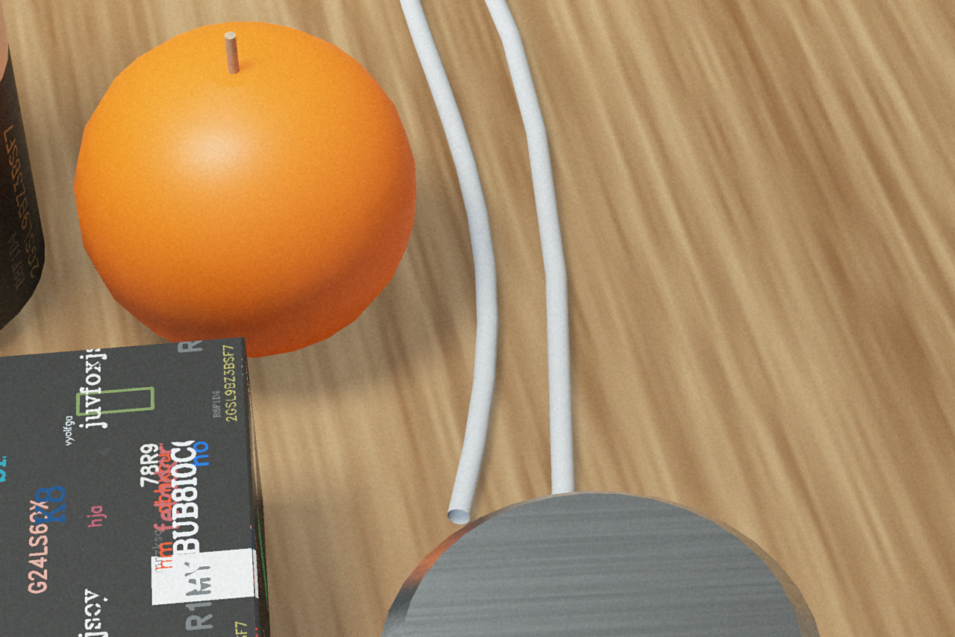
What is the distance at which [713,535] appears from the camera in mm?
463

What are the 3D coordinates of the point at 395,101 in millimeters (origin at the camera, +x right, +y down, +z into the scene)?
(-21, -56, 707)

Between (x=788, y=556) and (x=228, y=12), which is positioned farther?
(x=228, y=12)

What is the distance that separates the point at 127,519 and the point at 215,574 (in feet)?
0.08

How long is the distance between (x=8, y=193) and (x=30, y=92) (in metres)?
0.09

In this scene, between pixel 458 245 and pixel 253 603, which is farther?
pixel 458 245

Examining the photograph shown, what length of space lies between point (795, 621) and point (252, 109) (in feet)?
0.67

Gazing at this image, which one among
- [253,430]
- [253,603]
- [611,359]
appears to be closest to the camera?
[253,603]

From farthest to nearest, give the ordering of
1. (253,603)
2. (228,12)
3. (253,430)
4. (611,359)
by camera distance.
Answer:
(228,12) > (611,359) > (253,430) > (253,603)

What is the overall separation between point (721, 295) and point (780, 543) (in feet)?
0.26

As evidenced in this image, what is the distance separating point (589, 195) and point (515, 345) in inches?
2.17

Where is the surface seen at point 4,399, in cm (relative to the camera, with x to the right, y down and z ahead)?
(-9.8, 1.7, 56.2)

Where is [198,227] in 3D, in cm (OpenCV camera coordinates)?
(-6.1, -2.0, 59.4)

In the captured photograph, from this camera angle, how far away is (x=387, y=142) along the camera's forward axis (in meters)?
0.61

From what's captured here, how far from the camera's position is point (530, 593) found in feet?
1.49

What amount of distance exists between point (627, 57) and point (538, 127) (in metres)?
0.04

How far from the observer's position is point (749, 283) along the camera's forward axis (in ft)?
2.16

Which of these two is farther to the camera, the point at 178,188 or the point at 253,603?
the point at 178,188

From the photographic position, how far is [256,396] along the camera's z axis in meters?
0.64

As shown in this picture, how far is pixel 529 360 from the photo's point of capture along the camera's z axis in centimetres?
64.2

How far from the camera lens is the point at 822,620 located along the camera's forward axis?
58.8 centimetres

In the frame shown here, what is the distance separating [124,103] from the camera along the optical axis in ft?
2.00

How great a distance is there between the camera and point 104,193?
0.61m
